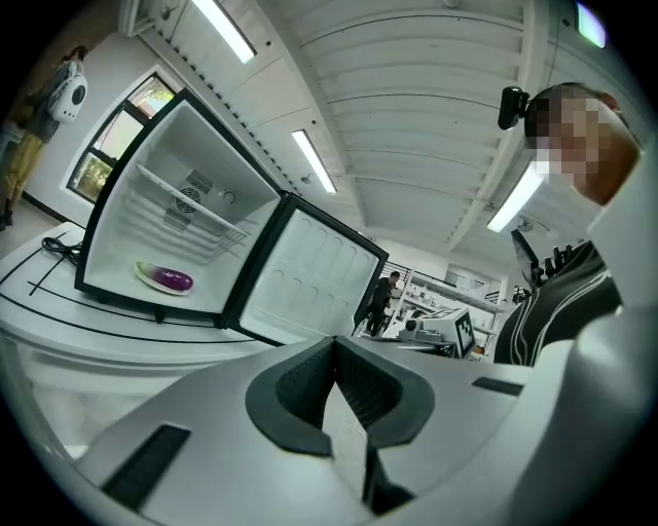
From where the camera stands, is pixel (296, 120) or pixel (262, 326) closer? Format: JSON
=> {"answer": "pixel (262, 326)"}
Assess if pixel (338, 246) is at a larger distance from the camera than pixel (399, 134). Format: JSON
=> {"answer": false}
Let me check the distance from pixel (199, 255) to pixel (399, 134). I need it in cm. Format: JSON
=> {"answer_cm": 220.6}
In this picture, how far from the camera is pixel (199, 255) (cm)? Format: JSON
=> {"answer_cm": 48.6}
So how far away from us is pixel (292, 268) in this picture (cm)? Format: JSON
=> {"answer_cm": 47.2}
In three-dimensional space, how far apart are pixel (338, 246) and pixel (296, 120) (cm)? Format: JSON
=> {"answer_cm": 243.9}
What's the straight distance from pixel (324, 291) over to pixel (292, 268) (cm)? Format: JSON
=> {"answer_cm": 12.8}
